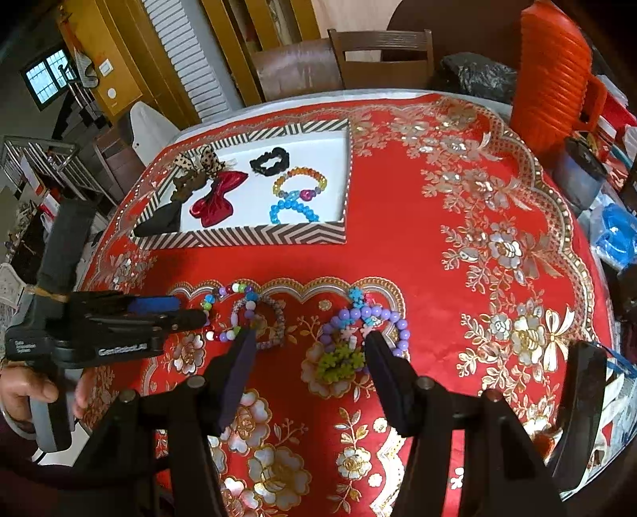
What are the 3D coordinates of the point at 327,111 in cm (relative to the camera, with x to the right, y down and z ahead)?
(4.2, -34.5, 43.9)

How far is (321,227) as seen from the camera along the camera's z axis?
0.756 feet

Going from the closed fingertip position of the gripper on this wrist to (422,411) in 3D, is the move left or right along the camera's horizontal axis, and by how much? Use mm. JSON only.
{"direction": "right", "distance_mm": 38}

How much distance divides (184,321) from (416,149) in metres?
0.378

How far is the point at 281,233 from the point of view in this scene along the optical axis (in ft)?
0.813

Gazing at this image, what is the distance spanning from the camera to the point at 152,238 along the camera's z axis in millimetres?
291

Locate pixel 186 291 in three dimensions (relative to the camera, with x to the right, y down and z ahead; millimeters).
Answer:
(-146, 23, 269)

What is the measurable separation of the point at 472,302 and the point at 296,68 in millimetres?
1048

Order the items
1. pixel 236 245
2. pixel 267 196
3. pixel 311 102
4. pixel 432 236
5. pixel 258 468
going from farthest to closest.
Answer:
pixel 311 102 → pixel 267 196 → pixel 236 245 → pixel 432 236 → pixel 258 468

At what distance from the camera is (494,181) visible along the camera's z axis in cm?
25.4

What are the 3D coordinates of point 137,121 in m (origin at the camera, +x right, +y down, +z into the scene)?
(-0.724, -0.640, 0.698)

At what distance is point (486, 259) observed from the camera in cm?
20.6

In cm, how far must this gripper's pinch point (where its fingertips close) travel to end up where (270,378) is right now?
9.6

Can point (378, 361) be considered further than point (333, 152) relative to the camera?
No

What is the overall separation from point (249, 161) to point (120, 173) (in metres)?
1.045

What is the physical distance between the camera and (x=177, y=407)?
0.205 ft

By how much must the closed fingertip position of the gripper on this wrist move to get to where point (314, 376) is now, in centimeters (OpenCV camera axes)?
(0.5, 5.1, 6.4)

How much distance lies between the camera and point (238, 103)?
1.051 meters

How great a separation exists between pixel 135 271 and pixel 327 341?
318 mm

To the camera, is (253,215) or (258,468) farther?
(253,215)

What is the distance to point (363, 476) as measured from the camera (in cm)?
13.9

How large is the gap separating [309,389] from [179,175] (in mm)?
437

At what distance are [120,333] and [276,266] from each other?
172 millimetres

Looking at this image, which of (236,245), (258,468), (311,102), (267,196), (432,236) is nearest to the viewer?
(258,468)

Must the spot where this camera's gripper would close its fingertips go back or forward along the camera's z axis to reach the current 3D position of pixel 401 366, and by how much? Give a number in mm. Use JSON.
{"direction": "back", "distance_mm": 41}

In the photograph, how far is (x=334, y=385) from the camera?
18.5 cm

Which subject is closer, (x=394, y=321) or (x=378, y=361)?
(x=378, y=361)
